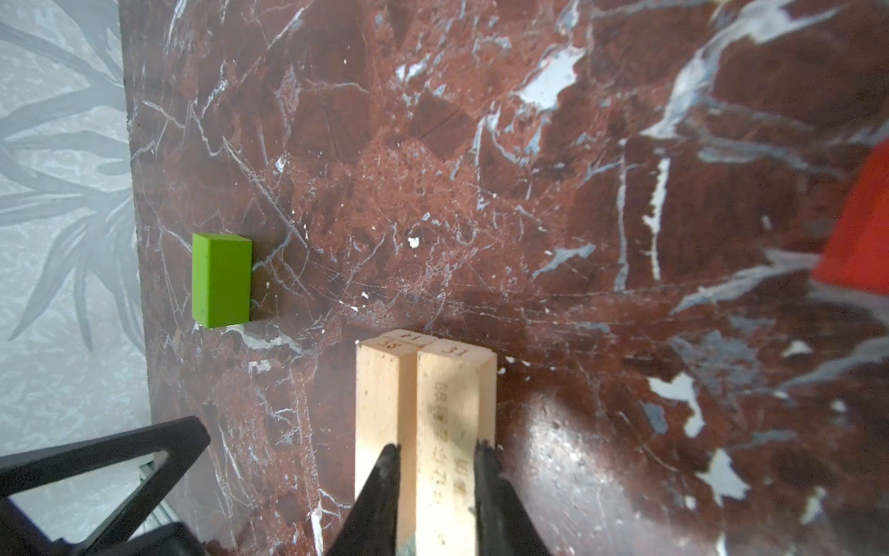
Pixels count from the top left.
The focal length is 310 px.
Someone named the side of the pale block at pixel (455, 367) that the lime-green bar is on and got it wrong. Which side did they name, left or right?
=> right
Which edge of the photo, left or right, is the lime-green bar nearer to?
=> left
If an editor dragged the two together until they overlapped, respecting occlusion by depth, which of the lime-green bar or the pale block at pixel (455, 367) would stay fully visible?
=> the pale block
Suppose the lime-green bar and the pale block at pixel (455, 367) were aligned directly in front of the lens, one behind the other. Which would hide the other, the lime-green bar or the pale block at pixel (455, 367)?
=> the pale block
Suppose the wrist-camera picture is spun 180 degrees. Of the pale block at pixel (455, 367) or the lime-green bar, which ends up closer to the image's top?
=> the pale block
